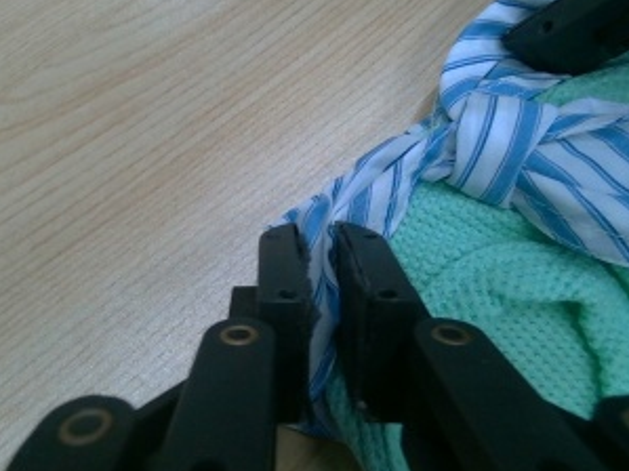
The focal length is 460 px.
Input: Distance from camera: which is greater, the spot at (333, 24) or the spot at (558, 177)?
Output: spot at (333, 24)
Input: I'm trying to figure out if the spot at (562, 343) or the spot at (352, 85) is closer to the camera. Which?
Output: spot at (562, 343)
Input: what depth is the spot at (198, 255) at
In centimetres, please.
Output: 11.2
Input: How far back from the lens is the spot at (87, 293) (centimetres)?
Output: 10.6
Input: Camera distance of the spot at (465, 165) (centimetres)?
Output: 9.9
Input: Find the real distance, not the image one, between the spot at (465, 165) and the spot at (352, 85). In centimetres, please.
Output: 4.8
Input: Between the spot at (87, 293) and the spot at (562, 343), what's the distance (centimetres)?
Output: 10.4
